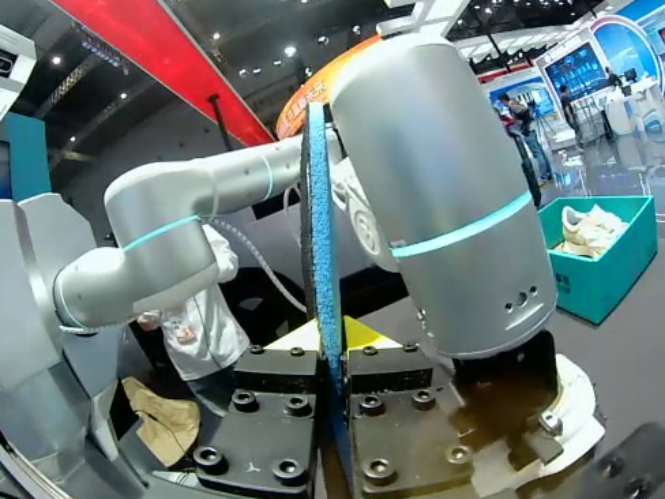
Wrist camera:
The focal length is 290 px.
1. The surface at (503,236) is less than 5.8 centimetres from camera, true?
Nope
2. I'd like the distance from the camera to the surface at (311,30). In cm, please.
~474.9 centimetres
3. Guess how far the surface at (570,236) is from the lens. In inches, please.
~23.2 inches
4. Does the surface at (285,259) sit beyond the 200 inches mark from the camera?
Nope
